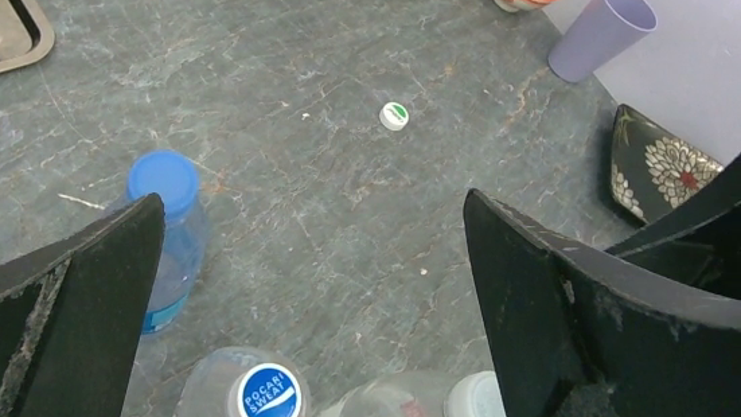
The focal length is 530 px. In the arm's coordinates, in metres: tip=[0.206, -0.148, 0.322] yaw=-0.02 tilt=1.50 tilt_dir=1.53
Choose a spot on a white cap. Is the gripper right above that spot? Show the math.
White cap: at (475, 413)
Going straight down, the gripper lands at: (216, 346)
Gap right in the image ≈ 0.106 m
Gap up in the image ≈ -0.037 m
Image right, in the arm's axes = (cos(yaw), sin(yaw)) = (cos(-0.02), sin(-0.02)) = (1.000, -0.020)
Image up, in the arm's axes = (-sin(yaw), cos(yaw)) = (0.020, 1.000)
Move = gap right × image right + gap up × image up = 0.106 × (1.000, -0.020) + (-0.037) × (0.020, 1.000) = (0.105, -0.039) m
Goal = tip + move = (0.206, -0.148) + (0.105, -0.039) = (0.311, -0.187) m
Length of the move = √(0.105² + (-0.039)²) = 0.112 m
Lined up (within 0.02 m)? 0.112 ≥ 0.02, so no
